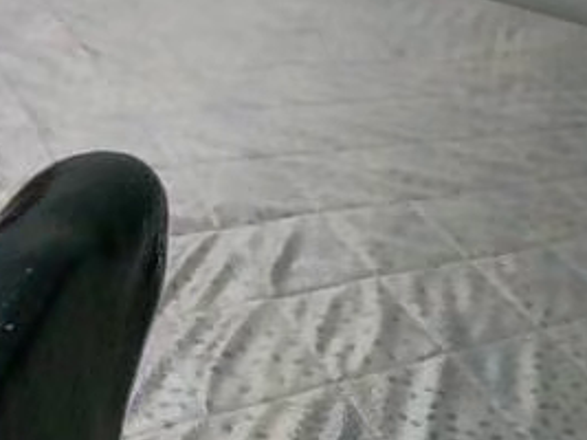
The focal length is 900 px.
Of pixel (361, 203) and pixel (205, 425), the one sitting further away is pixel (361, 203).
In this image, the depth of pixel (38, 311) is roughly 3 in.
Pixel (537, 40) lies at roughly 48 in from the camera.
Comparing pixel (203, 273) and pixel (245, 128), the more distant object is pixel (245, 128).
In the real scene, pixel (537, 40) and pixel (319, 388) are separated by 31 in, point to point.
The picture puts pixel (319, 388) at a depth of 24 in.
